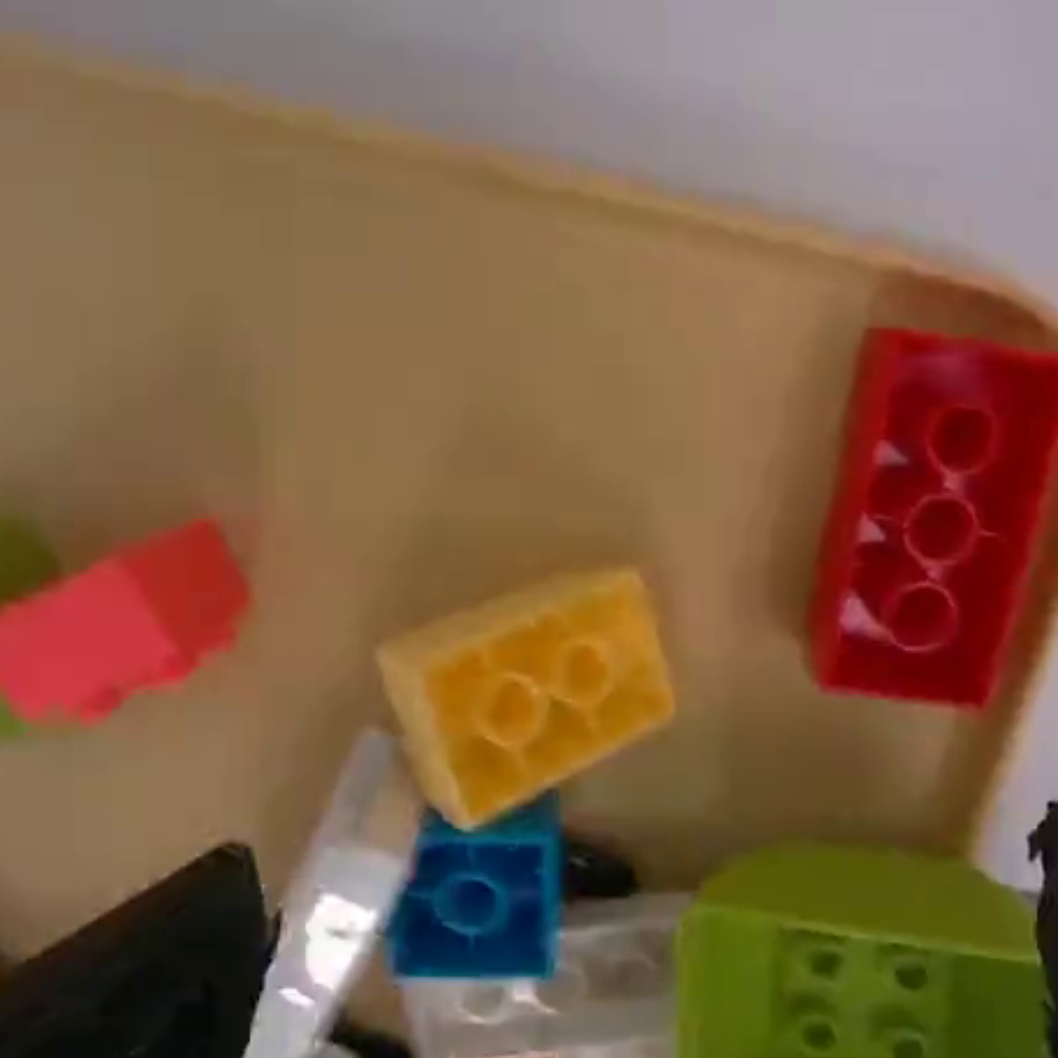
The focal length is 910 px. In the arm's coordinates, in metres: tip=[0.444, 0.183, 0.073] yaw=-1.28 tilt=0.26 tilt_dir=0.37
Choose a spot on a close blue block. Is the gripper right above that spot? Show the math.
Close blue block: at (478, 897)
Going straight down, the gripper lands at: (661, 650)
Offset right in the image ≈ -0.035 m
Offset up in the image ≈ -0.046 m
Image right, in the arm's axes = (cos(yaw), sin(yaw)) = (cos(-1.28), sin(-1.28)) = (0.287, -0.958)
Image up, in the arm's axes = (-sin(yaw), cos(yaw)) = (0.958, 0.287)
Move = offset right × image right + offset up × image up = -0.035 × (0.287, -0.958) + (-0.046) × (0.958, 0.287) = (-0.054, 0.020) m
Goal = tip + move = (0.444, 0.183) + (-0.054, 0.020) = (0.390, 0.203) m
Length of the move = √((-0.054)² + 0.020²) = 0.058 m
Lined up (within 0.02 m)? 0.058 ≥ 0.02, so no
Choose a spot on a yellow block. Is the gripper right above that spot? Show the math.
Yellow block: at (526, 688)
Going straight down, the gripper lands at: (661, 650)
Offset right in the image ≈ -0.024 m
Offset up in the image ≈ -0.003 m
Image right, in the arm's axes = (cos(yaw), sin(yaw)) = (cos(-1.28), sin(-1.28)) = (0.287, -0.958)
Image up, in the arm's axes = (-sin(yaw), cos(yaw)) = (0.958, 0.287)
Move = offset right × image right + offset up × image up = -0.024 × (0.287, -0.958) + (-0.003) × (0.958, 0.287) = (-0.010, 0.022) m
Goal = tip + move = (0.444, 0.183) + (-0.010, 0.022) = (0.434, 0.205) m
Length of the move = √((-0.010)² + 0.022²) = 0.024 m
Lined up (within 0.02 m)? 0.024 ≥ 0.02, so no
